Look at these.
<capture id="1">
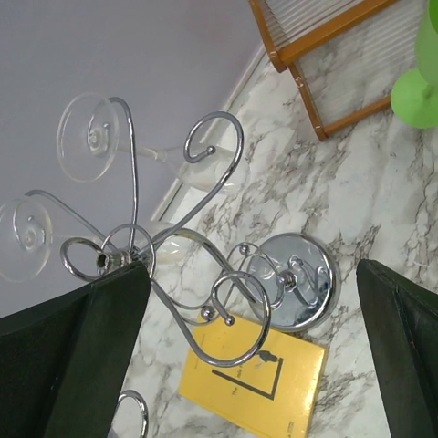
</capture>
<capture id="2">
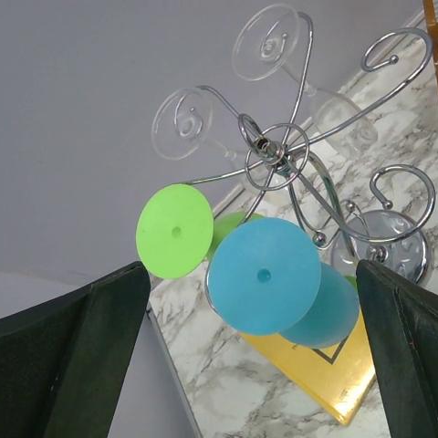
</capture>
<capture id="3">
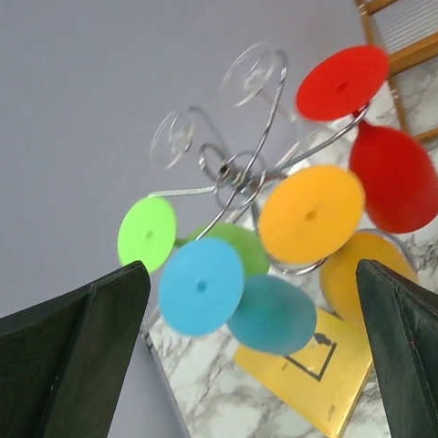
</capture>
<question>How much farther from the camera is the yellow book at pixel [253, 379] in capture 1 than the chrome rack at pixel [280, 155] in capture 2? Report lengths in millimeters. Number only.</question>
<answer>252</answer>
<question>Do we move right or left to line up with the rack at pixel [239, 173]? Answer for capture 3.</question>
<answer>left</answer>
